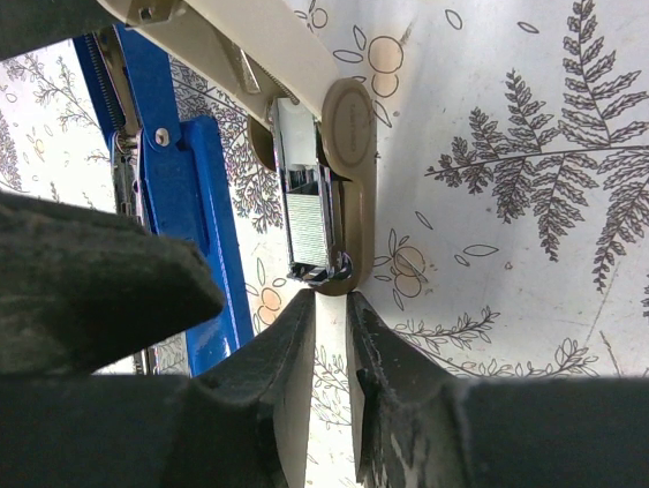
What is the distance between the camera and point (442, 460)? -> That's 4 centimetres.
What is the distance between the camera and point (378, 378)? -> That's 8 centimetres.
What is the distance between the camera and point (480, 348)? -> That's 13 centimetres.
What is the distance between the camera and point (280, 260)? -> That's 17 centimetres.
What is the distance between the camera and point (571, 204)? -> That's 11 centimetres.
